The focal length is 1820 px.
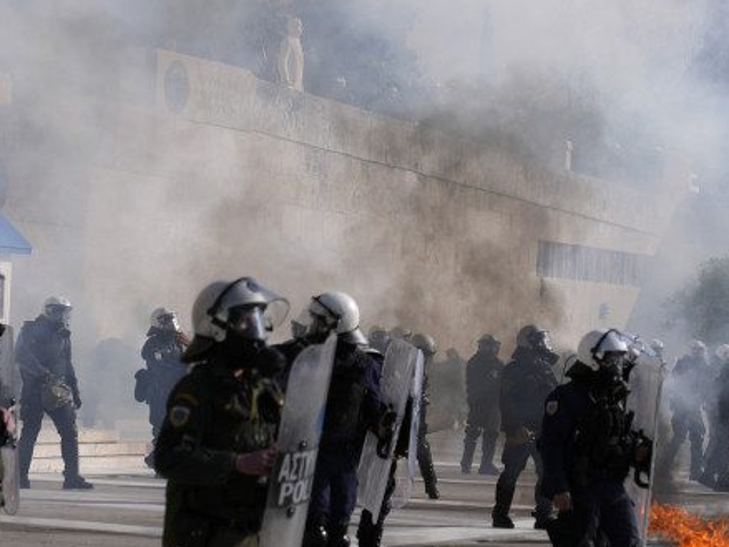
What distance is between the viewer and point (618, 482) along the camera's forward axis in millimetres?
8749

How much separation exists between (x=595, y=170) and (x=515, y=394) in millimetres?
29575

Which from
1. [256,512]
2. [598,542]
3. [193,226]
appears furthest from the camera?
[193,226]

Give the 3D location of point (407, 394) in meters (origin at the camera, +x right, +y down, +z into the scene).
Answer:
(0.24, 0.68, 10.21)

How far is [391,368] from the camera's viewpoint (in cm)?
1022

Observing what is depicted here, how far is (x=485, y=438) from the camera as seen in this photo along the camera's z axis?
23.9 meters

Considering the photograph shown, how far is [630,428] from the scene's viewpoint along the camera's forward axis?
8.85 metres

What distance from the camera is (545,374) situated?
1737 cm

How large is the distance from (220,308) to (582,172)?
40.8 metres

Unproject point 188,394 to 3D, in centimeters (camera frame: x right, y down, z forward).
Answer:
(-53, 36, 552)

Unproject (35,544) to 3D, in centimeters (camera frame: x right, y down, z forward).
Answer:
(-220, 181, 1235)

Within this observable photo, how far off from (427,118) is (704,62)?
6.57m

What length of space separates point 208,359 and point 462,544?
8.27m

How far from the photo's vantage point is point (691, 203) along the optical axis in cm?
4673

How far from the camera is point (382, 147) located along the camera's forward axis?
36983mm

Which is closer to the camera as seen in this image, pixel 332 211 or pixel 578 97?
pixel 332 211

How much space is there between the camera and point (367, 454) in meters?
9.99

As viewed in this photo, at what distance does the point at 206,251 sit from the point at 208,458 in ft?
83.9

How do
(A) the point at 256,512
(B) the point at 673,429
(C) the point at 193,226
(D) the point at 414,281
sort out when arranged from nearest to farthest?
(A) the point at 256,512 < (B) the point at 673,429 < (C) the point at 193,226 < (D) the point at 414,281

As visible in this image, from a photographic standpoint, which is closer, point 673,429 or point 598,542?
point 598,542

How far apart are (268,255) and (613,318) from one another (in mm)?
17118

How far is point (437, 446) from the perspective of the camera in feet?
103

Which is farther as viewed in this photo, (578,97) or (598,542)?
(578,97)
